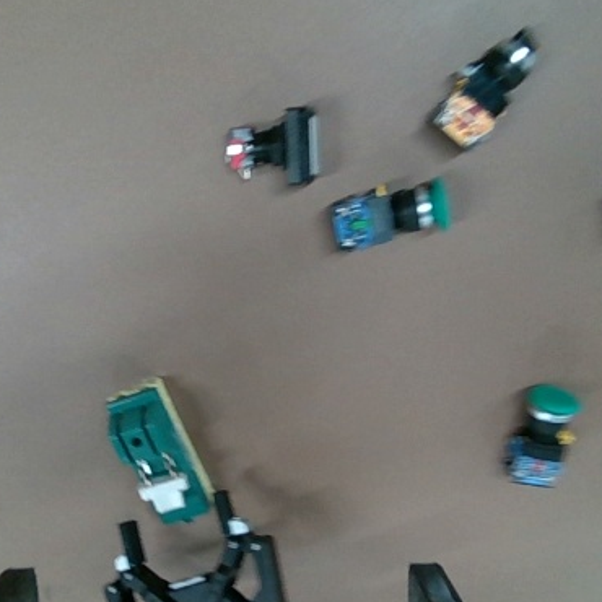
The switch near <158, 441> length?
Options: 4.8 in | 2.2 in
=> 4.8 in
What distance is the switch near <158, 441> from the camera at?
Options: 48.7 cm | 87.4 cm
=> 48.7 cm
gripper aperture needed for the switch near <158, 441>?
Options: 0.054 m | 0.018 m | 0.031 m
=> 0.054 m
